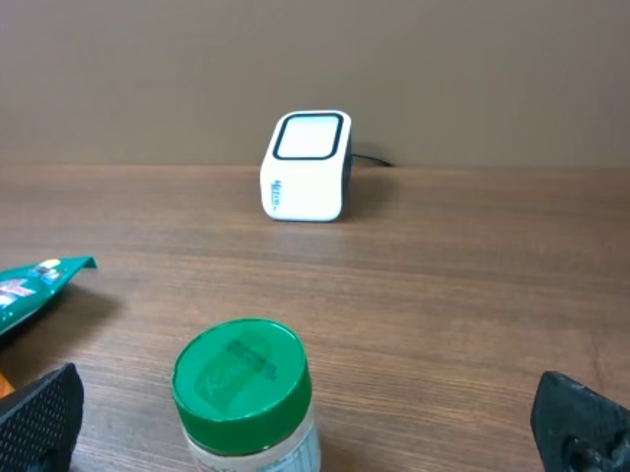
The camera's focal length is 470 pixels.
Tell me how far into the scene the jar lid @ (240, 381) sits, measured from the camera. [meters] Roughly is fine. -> 0.21
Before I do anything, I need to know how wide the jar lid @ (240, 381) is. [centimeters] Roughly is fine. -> 6
